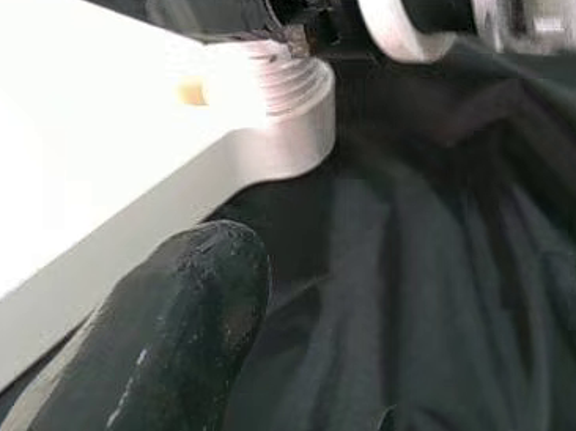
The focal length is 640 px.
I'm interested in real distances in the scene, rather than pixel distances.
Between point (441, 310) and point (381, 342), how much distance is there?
23mm

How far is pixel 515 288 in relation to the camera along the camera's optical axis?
8.12 inches

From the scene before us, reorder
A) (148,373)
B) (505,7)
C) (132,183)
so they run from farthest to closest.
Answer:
(132,183) > (505,7) > (148,373)

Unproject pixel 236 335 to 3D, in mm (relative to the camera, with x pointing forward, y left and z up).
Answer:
(86, 7, -16)

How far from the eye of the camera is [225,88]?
0.233m

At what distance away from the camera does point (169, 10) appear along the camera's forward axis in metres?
0.203

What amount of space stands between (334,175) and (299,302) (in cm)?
6.6

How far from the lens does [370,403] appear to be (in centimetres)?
18.6

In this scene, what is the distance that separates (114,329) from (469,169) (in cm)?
20.5

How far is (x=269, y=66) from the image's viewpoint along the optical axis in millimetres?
223

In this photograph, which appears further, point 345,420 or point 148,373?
point 345,420

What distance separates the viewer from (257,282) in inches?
3.88

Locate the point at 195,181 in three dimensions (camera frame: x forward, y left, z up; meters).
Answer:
(0.236, 0.033, 0.012)

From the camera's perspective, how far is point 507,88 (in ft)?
0.917

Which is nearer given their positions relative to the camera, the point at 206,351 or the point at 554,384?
the point at 206,351

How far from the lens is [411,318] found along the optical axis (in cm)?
20.4

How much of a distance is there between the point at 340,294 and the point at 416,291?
25 millimetres

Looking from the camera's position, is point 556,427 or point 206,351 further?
point 556,427

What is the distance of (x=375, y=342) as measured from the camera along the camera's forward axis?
20.0 cm

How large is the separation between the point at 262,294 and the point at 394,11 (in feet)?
0.335

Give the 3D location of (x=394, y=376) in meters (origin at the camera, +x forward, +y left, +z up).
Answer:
(0.190, -0.032, -0.049)

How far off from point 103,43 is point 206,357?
0.830ft

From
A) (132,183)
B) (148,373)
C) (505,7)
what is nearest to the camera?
(148,373)
